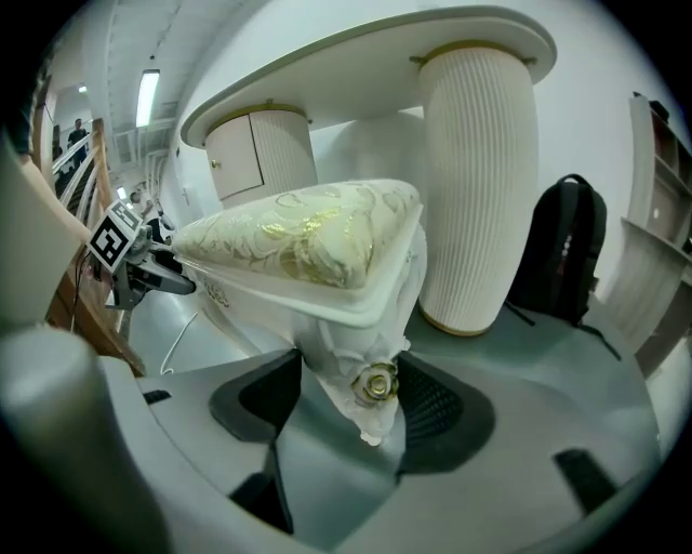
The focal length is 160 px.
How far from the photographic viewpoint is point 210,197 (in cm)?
126.8

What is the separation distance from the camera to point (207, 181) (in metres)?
1.162
